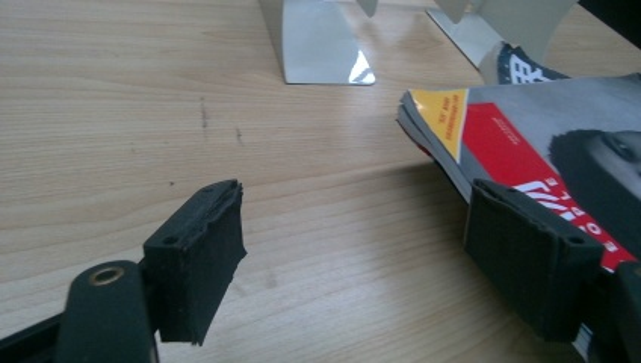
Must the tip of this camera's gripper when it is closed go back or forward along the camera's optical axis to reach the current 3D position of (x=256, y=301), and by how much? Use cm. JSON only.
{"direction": "forward", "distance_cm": 4.8}

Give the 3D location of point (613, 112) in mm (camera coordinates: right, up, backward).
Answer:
(213, 50, -238)

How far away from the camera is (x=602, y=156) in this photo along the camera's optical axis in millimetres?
202

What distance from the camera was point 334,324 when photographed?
164mm

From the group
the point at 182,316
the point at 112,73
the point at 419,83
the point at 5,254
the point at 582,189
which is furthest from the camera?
the point at 419,83

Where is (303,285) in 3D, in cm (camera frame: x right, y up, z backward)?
(-1.0, -5.4, -17.2)

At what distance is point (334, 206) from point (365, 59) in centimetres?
16.9

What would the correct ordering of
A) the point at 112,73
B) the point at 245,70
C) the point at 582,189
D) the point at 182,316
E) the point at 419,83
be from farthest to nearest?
1. the point at 419,83
2. the point at 245,70
3. the point at 112,73
4. the point at 582,189
5. the point at 182,316

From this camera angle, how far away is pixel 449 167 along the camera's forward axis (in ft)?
0.545

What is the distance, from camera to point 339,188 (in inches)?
8.49

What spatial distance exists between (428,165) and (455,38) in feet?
0.698

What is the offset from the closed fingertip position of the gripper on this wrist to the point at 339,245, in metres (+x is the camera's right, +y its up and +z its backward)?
(0.001, -0.030, -0.077)

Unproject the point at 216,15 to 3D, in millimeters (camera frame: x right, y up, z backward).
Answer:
(-94, 149, -294)

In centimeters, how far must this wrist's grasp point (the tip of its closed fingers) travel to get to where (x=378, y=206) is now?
10.5

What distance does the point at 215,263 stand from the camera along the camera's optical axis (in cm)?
7.8

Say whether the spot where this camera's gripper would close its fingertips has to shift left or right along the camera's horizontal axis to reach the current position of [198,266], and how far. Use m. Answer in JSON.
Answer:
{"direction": "left", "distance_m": 0.036}

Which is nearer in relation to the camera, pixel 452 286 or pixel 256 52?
pixel 452 286

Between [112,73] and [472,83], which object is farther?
[472,83]

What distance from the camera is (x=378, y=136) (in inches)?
9.93

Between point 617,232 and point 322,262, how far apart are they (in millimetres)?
152

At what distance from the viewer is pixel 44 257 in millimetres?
152

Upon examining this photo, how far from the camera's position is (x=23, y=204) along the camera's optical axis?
0.162m

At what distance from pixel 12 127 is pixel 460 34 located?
1.374 ft

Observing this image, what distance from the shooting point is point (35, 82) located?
0.677 feet

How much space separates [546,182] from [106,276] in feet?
0.651

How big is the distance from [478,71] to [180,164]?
311 mm
